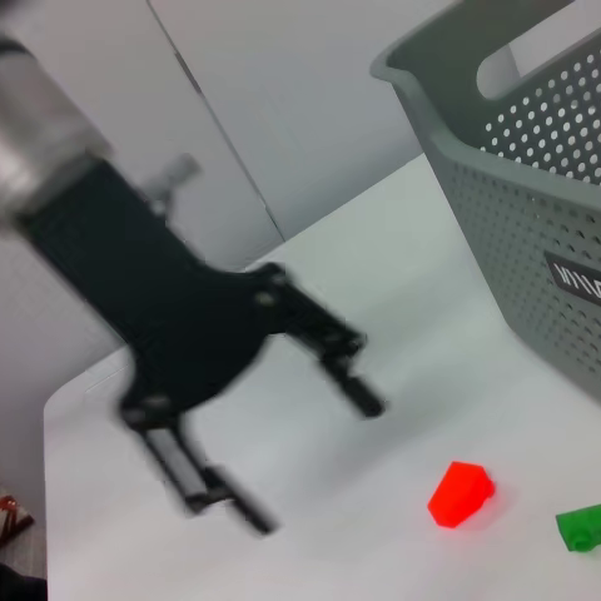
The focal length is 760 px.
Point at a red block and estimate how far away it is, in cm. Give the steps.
Location: (462, 493)
Edges: (433, 519), (483, 468)
Span in pixels = sqrt((483 - 433)**2 + (519 - 468)**2) = 71 px
Physical span ~ 3.7 cm
Depth = focal length * physical span / span in pixels = 760 * 3.7 / 71 = 39.6 cm
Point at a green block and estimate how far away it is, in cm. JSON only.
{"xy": [596, 526], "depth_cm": 34.2}
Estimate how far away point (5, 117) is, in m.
0.31
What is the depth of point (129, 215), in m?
0.32
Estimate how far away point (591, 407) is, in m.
0.41
